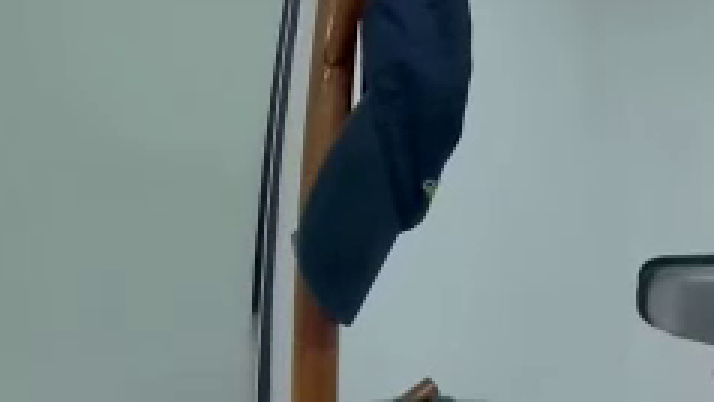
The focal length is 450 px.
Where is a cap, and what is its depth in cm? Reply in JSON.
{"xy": [391, 124], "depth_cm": 25.4}
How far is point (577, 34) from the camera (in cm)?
133.4
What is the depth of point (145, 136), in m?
0.725
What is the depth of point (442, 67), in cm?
26.0
